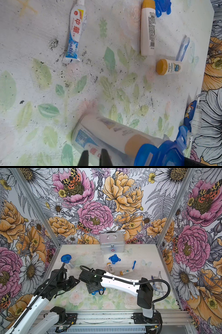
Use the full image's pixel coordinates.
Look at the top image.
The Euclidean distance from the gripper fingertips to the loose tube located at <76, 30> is seven inches.
